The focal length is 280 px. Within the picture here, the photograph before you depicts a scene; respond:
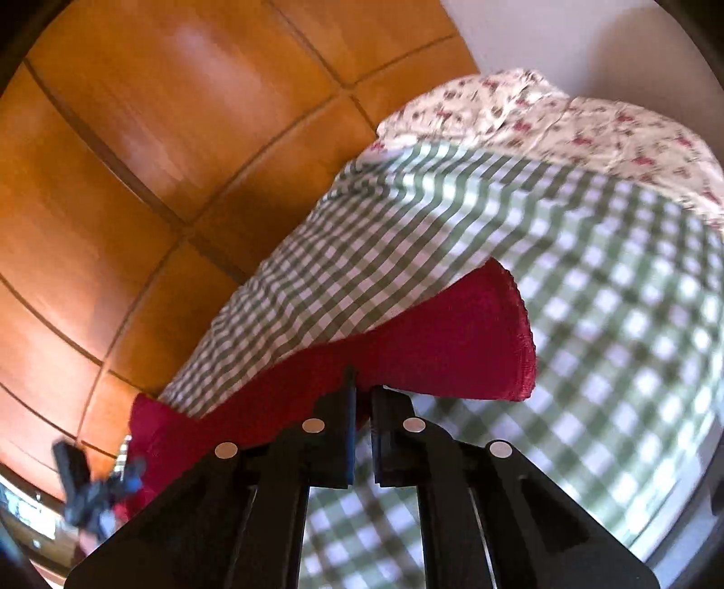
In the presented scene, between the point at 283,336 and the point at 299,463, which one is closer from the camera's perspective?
the point at 299,463

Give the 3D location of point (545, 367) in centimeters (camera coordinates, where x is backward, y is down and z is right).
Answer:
(-14.6, 4.0, 11.5)

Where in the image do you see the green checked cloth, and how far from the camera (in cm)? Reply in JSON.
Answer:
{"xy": [588, 281], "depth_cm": 15.4}

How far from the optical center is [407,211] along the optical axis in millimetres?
318

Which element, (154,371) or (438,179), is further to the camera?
(154,371)

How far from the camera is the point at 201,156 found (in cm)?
36.3

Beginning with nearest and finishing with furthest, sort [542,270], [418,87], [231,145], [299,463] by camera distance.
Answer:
[299,463] < [542,270] < [231,145] < [418,87]

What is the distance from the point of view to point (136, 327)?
0.429 metres

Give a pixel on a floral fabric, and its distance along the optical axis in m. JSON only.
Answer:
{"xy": [565, 117], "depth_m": 0.256}

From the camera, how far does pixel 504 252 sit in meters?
0.212

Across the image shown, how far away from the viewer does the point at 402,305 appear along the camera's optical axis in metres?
0.249

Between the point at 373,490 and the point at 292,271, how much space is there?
0.982ft

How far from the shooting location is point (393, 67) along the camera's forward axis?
1.384 feet

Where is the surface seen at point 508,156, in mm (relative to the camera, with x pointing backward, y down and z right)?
(-273, -178, 177)

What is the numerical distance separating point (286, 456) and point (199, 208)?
475mm

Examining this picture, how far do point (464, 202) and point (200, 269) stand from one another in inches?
17.82

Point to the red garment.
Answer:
(430,344)

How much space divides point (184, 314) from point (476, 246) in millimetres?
522

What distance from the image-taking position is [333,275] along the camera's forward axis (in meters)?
0.330

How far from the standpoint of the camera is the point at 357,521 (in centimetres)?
14.9
